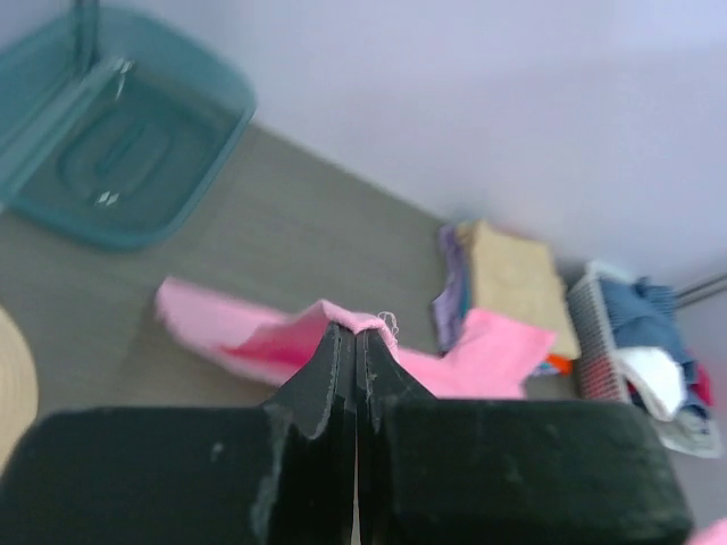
The spot at (109, 303) and the spot at (369, 362): which is further from the camera? Answer: the spot at (109, 303)
Which is at a greater distance from the camera, the spot at (491, 170) or the spot at (644, 92)? Answer: the spot at (491, 170)
Quick check: how far is the spot at (109, 303) from the spot at (426, 223), in inches? Answer: roughly 21.4 inches
I need the depth offset of the spot at (367, 164) relative to the spot at (228, 168), please. In inches, please. Answer: roughly 4.6 inches
